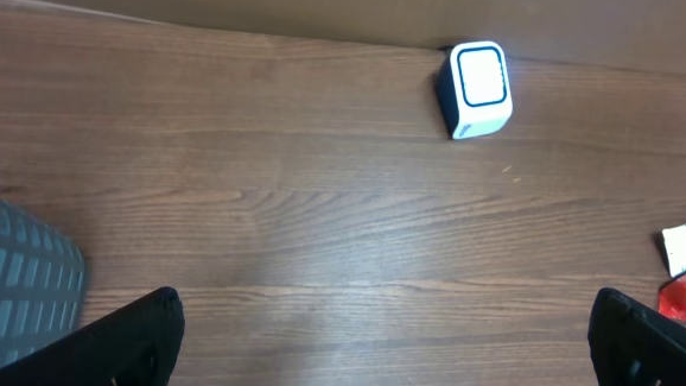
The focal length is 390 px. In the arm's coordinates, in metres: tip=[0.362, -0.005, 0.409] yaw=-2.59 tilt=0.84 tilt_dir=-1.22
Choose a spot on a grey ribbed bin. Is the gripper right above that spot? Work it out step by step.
Grey ribbed bin: at (42, 267)
Where the gripper would land: (304, 315)
Offset right in the picture ≈ -0.241 m
Offset up in the picture ≈ 0.036 m
Picture right, in the arm's axes = (cos(yaw), sin(yaw)) = (cos(-2.59), sin(-2.59)) = (-0.852, -0.524)
Picture up, in the arm's axes = (-sin(yaw), cos(yaw)) = (0.524, -0.852)
Move = offset right * picture right + offset up * picture up = -0.241 * (-0.852, -0.524) + 0.036 * (0.524, -0.852) = (0.224, 0.096) m
Goal = tip + move = (0.362, -0.005) + (0.224, 0.096) = (0.586, 0.091) m
Distance to move = sqrt(0.224^2 + 0.096^2) = 0.244 m
Lined up (within 0.02 m)? 0.244 >= 0.02, so no
